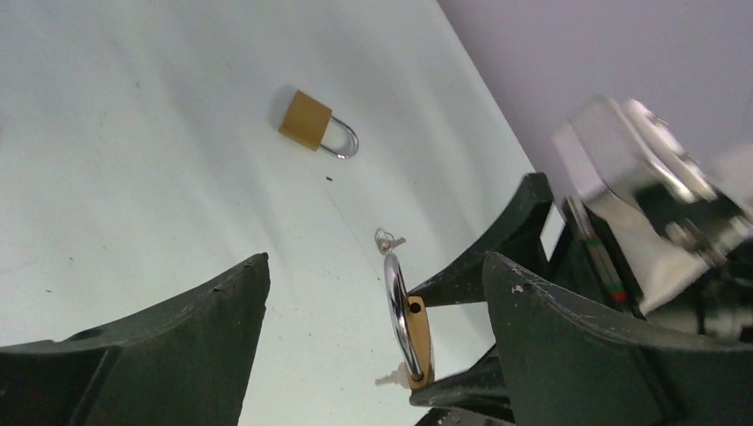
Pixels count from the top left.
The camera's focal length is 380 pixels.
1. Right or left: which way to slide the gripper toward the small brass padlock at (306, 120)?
left
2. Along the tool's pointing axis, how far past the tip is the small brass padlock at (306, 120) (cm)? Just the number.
30
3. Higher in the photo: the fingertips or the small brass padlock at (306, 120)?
the small brass padlock at (306, 120)
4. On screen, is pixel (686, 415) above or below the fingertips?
below
